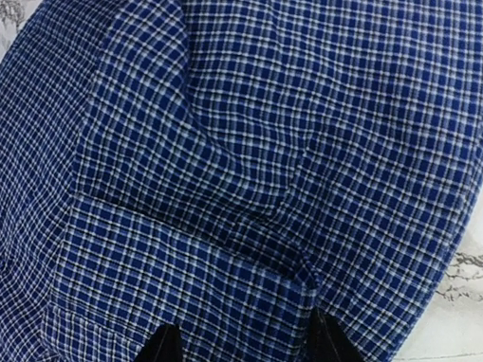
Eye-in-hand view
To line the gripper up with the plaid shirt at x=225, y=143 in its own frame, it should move 0.4 cm left and 4.2 cm up.
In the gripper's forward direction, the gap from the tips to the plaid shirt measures 5.9 cm.
